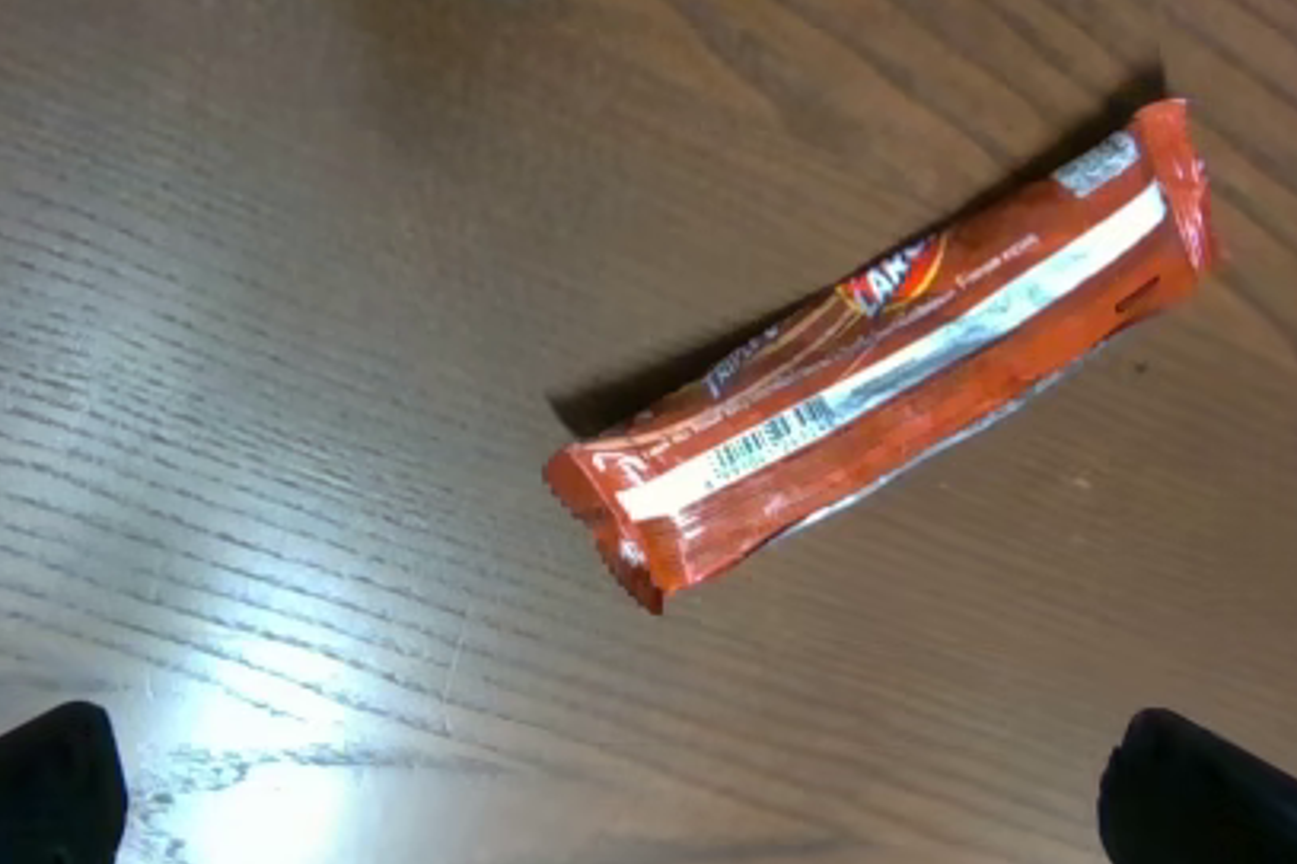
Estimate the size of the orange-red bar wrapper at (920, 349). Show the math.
Real size ~ 17.1 cm
Edges: (596, 535), (1205, 186)
Size in the image = sqrt((1205 - 596)**2 + (535 - 186)**2) = 702 px
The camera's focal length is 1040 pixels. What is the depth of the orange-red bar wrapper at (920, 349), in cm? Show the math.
Distance from the camera = focal length * real size / size in the image = 1040 * 17.1 / 702 = 25.3 cm
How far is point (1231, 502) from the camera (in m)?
0.308
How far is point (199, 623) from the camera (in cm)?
25.0
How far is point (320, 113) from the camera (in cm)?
22.0
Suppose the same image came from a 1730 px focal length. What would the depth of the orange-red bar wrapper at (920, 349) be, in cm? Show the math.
Distance from the camera = focal length * real size / size in the image = 1730 * 17.1 / 702 = 42.1 cm
